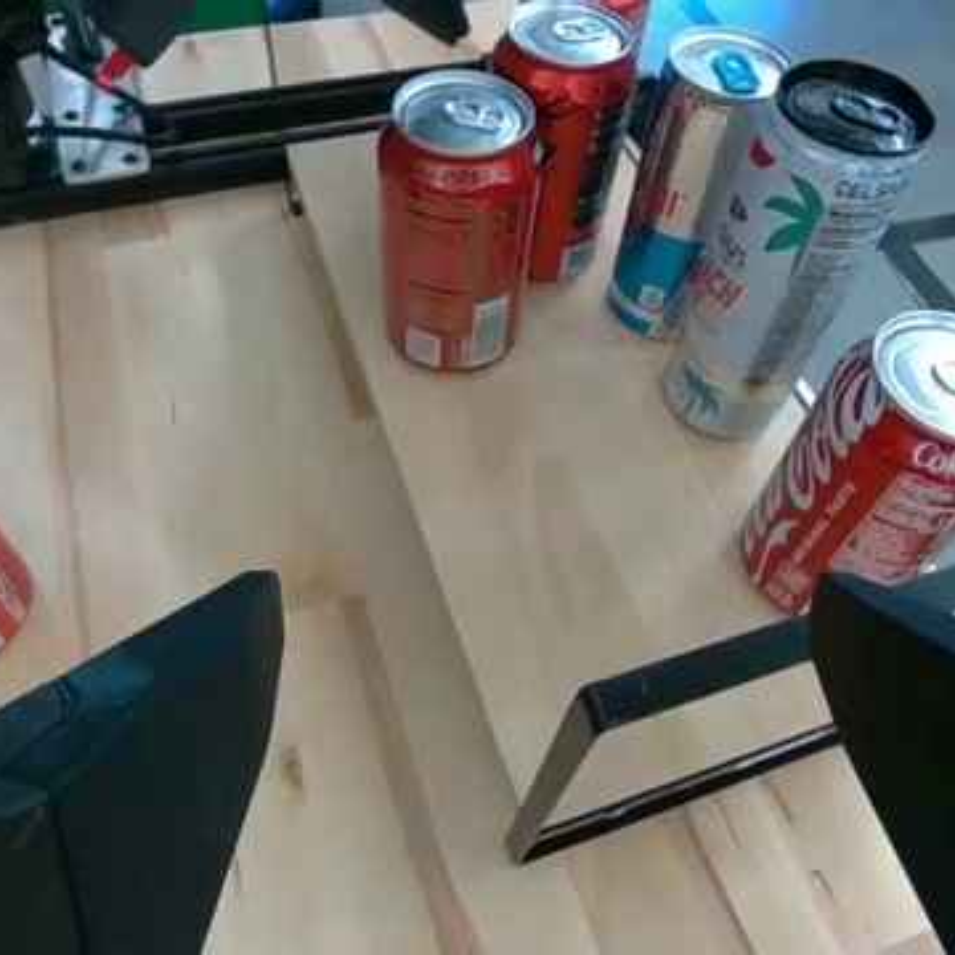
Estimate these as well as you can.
Input: Measure the sideways offset of the blue can near (725,64) from the jaws. Roughly is fine.
Output: Right: 3 inches.
Input: The red cola can near (460,173), relative to the gripper: left side or right side?
Output: Left.
Input: fingertips to the red cola can near (460,173), forward component along the tool axis only? Roughly is fine.
Output: Roughly 10 inches.
Input: From the wrist camera's point of view, how high or low is the blue can near (725,64) relative to the gripper's aim? Roughly is fine.
Output: Up: 3 inches.
